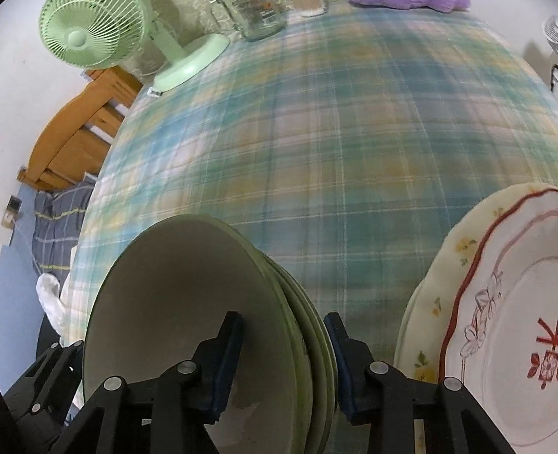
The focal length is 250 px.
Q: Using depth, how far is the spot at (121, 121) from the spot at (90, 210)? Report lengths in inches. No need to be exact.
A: Around 17in, point to point.
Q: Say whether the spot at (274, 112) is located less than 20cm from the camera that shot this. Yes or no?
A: No
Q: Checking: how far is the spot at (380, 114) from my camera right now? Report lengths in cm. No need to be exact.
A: The camera is 19cm from the spot at (380, 114).
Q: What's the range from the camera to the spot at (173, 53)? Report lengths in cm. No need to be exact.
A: It's 37cm away.
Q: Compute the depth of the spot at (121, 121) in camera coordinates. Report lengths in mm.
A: Estimated at 613mm.
